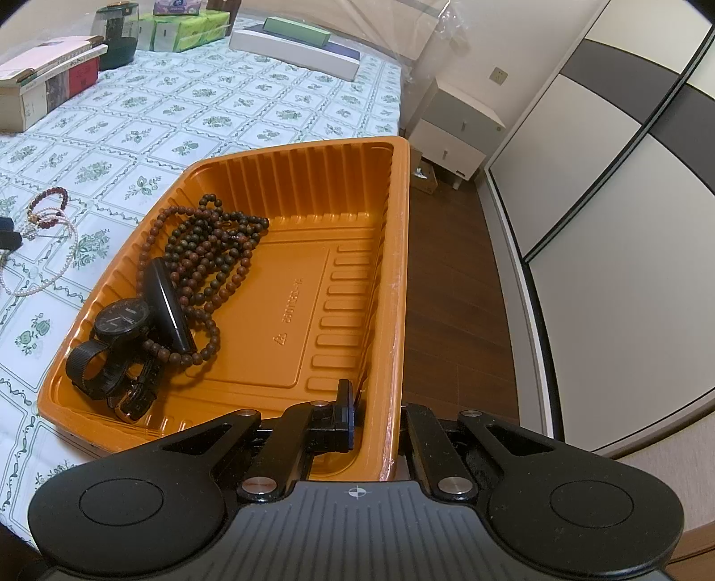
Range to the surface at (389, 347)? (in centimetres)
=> 12.0 cm or so.
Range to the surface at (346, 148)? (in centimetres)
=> 25.5 cm or so.
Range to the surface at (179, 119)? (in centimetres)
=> 39.0 cm or so.
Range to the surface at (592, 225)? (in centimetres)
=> 95.7 cm or so.
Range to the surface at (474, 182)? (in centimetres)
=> 188.0 cm or so.
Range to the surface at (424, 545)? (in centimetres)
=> 3.9 cm or so.
